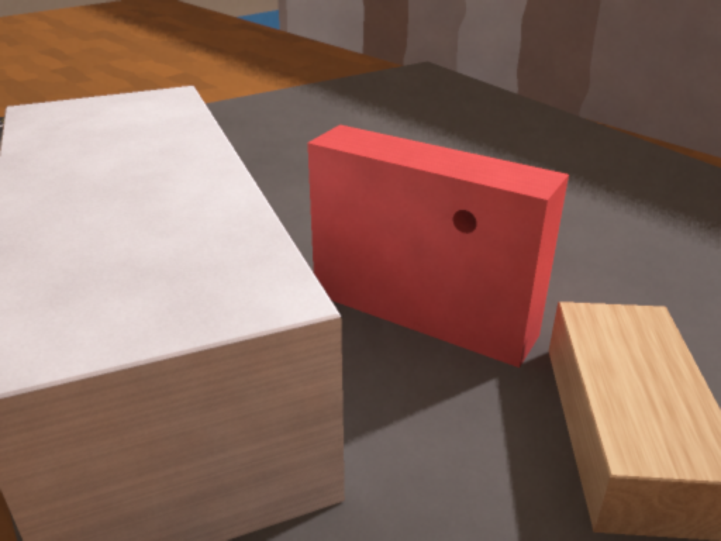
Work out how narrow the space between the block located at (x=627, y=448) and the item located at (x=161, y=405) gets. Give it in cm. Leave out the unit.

7.9

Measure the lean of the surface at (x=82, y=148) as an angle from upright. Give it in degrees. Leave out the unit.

90

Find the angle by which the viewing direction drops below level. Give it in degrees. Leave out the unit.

32

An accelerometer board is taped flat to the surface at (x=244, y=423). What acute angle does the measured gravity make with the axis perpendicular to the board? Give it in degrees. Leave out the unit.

90

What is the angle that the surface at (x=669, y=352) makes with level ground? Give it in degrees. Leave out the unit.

0

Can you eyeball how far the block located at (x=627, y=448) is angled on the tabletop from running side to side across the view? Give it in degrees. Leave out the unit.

85

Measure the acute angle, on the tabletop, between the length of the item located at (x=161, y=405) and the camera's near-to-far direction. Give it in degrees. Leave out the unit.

22

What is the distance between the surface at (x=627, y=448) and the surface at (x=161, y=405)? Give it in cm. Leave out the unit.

13.9

